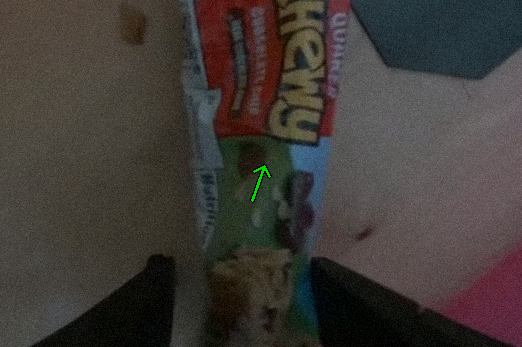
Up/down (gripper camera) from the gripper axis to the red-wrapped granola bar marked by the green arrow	Up
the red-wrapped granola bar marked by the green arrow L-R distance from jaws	Right: 0.2 centimetres
